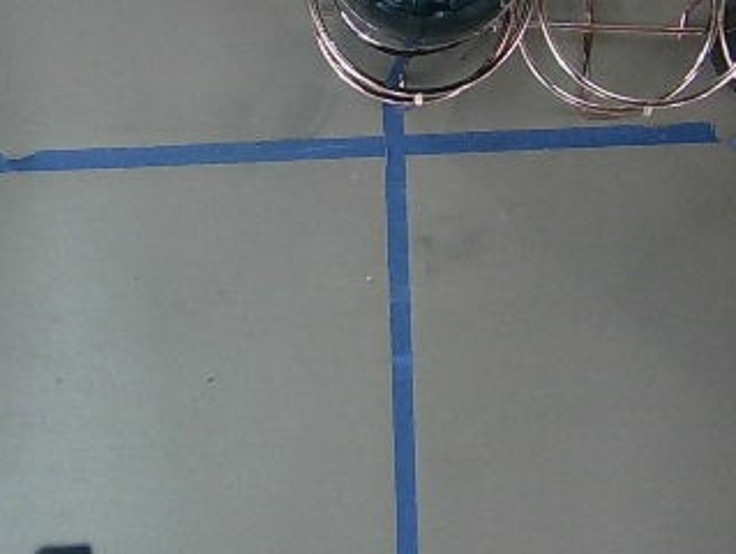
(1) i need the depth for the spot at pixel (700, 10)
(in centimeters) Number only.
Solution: 50.1
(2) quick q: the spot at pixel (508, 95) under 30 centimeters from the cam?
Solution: No.
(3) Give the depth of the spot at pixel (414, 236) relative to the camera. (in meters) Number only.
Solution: 0.515
